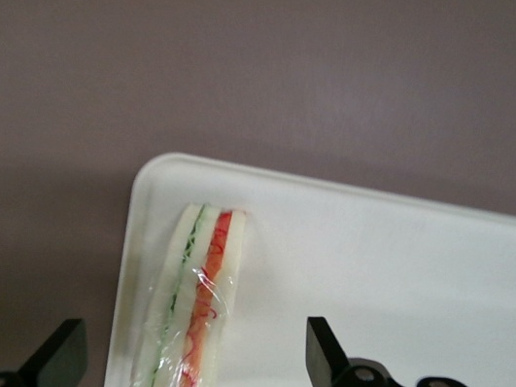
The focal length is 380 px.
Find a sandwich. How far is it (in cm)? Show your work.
Position in the image: (190, 314)
Opposite edges: (149, 306), (224, 324)
Apparent size = sqrt((224 - 149)**2 + (324 - 306)**2) = 77 px
Real size ~ 5.3 cm
Distance from the camera = focal length * real size / apparent size = 380 * 5.3 / 77 = 26.2 cm
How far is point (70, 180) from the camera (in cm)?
30.2
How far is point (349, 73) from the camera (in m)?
0.293
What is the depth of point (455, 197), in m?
0.306
